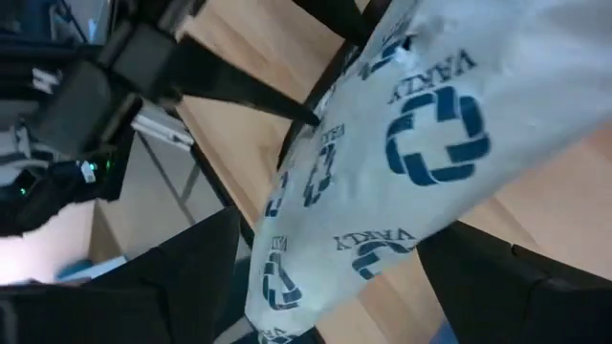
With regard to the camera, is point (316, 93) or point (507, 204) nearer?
point (507, 204)

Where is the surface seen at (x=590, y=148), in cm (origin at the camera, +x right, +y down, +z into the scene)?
(11.8, -1.0, 12.8)

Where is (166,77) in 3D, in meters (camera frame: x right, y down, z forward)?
(-0.053, -0.036, 0.118)

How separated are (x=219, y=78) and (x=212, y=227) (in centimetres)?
7.1

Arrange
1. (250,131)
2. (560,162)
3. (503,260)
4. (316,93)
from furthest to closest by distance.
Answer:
1. (250,131)
2. (316,93)
3. (560,162)
4. (503,260)

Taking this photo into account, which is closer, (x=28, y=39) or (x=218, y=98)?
(x=218, y=98)

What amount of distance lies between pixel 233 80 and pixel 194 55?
0.71 inches

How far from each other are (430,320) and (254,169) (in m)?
0.176

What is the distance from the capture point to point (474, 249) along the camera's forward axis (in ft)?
0.260

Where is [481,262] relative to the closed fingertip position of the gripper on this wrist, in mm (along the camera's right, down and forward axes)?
(33, 4, -32)

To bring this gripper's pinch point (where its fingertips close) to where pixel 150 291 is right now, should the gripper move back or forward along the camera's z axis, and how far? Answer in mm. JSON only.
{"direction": "back", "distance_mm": 56}

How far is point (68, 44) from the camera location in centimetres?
29.6

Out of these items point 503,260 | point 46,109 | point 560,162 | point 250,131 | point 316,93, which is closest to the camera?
point 503,260

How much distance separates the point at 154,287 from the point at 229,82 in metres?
0.097

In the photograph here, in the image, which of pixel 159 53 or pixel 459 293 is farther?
pixel 159 53

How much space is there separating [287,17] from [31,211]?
41.9cm

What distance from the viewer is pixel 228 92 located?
0.132 meters

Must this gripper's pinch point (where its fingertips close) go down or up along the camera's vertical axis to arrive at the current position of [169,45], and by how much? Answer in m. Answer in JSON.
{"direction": "up", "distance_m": 0.066}

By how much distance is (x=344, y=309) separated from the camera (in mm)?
240

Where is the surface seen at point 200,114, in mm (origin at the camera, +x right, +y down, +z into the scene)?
(-106, -59, 312)

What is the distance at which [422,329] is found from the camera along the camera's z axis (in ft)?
0.653

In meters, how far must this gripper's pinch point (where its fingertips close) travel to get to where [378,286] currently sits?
0.128

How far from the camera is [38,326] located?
35 mm

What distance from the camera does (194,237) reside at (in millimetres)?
78

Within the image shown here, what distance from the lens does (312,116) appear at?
15.1 cm

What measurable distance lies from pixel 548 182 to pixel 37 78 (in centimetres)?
39.1

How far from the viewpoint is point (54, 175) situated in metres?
0.438
